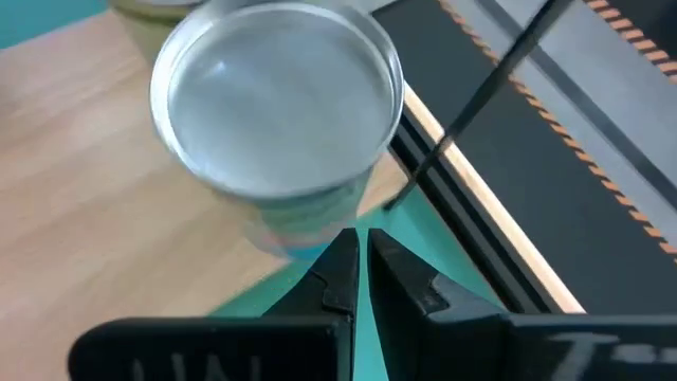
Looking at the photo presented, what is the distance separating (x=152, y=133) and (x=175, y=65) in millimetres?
118

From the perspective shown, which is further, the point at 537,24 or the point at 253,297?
the point at 253,297

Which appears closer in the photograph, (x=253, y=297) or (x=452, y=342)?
(x=452, y=342)

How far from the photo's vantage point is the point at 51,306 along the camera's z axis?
16.7 cm

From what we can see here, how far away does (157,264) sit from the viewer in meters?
0.178

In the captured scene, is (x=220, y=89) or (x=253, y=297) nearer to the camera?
(x=220, y=89)

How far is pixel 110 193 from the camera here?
0.615ft

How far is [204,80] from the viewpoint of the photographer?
0.329 ft

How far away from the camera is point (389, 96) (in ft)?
0.337

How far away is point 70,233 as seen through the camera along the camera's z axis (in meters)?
0.179

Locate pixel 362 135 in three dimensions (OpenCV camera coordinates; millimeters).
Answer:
(8, -15, 99)

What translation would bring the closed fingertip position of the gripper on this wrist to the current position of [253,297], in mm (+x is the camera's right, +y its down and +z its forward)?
(-58, 44, 91)

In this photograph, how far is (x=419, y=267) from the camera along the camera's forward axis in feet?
0.253

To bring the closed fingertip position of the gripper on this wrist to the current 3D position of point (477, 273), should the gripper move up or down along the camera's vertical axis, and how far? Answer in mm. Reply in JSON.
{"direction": "down", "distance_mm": 37}

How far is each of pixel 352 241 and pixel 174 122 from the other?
0.059 meters

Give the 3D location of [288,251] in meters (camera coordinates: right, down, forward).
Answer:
(-0.025, 0.033, 0.186)

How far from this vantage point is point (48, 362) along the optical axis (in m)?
0.160

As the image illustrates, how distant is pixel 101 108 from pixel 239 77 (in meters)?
0.150

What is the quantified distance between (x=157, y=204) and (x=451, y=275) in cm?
18.5

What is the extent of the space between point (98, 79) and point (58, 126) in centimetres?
3.6

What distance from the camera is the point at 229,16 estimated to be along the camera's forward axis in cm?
10.3

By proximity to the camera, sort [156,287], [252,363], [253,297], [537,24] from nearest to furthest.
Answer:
[252,363]
[537,24]
[156,287]
[253,297]

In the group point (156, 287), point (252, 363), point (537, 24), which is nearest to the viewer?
point (252, 363)

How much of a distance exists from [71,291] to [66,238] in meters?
0.028

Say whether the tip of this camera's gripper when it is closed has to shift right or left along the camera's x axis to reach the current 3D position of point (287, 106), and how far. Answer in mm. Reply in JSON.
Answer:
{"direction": "left", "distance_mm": 24}

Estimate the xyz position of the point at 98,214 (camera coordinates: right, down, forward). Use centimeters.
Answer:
(-12.6, 1.3, 18.3)

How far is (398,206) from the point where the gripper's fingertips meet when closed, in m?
0.135
